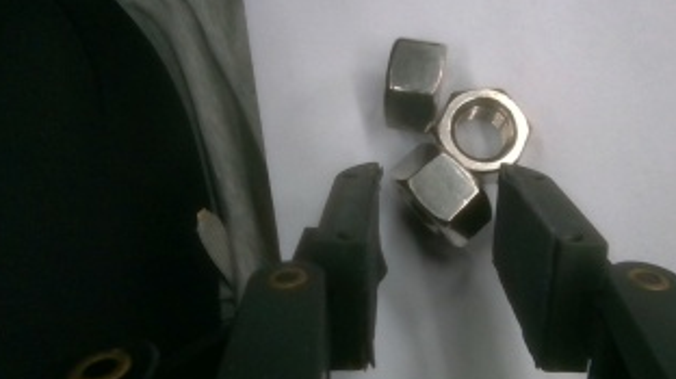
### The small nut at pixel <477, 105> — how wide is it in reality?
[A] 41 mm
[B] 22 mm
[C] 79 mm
[B]

